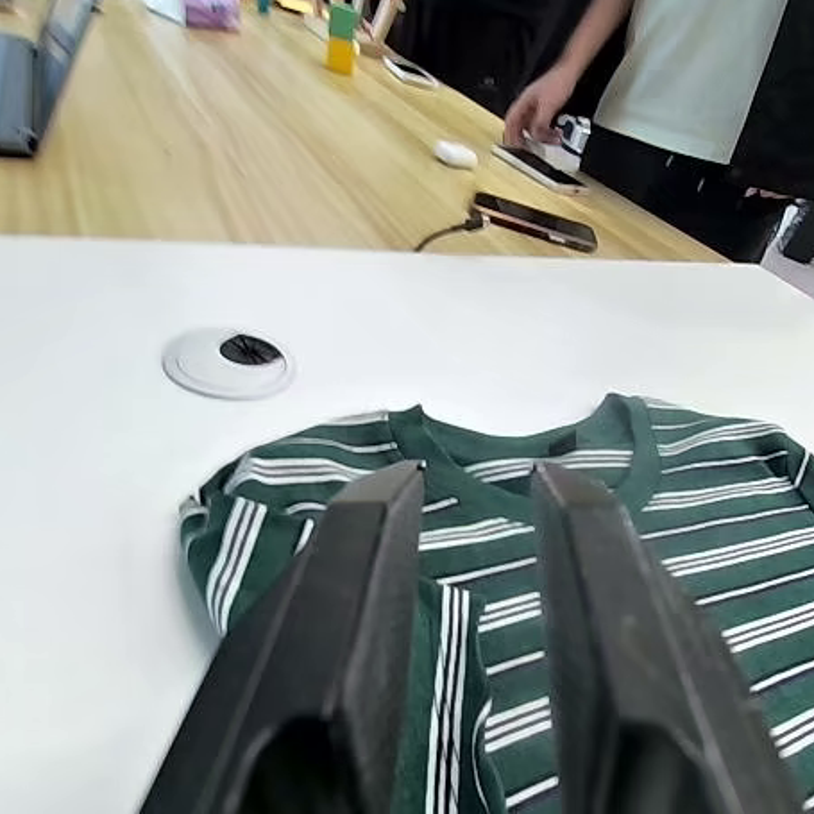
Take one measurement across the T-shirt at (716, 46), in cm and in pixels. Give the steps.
True span ≈ 21.3 cm
Edges: (631, 17), (765, 64)
Span in the image = √((765 − 631)² + (64 − 17)²) = 142 px
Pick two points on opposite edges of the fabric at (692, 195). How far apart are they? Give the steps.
True span ≈ 33.4 cm
Edges: (587, 143), (772, 236)
Span in the image = √((772 − 587)² + (236 − 143)²) = 207 px
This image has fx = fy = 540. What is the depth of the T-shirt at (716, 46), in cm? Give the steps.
Depth = focal length × true span / span in the image = 540 × 21.3 / 142 = 81.0 cm
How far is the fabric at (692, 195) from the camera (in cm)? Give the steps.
Depth = focal length × true span / span in the image = 540 × 33.4 / 207 = 87.1 cm
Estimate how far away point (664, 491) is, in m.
0.277
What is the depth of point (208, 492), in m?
0.198
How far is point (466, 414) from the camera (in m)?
0.291
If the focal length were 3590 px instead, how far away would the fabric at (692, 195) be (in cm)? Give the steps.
Depth = focal length × true span / span in the image = 3590 × 33.4 / 207 = 579.3 cm
